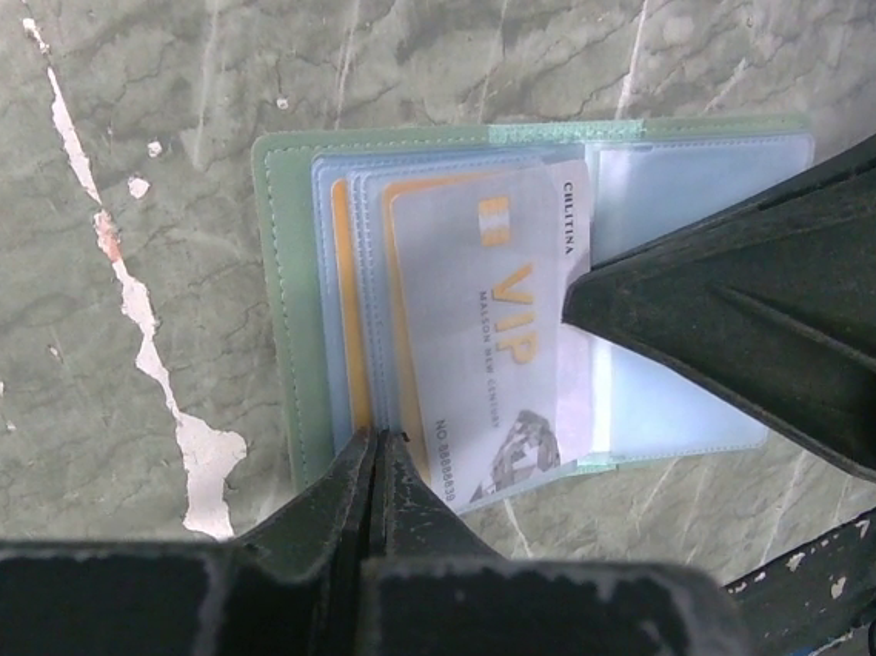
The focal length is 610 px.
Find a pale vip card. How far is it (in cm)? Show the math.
Position in the image: (490, 247)
Edges: (489, 176), (501, 488)
Span in the image = √((501 − 489)² + (488 − 176)²) = 312 px
True span ≈ 8.5 cm
Distance from the camera = focal length × true span / span in the image = 610 × 8.5 / 312 = 16.6 cm
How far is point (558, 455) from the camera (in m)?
0.175
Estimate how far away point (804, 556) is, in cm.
25.9
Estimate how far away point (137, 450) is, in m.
0.143
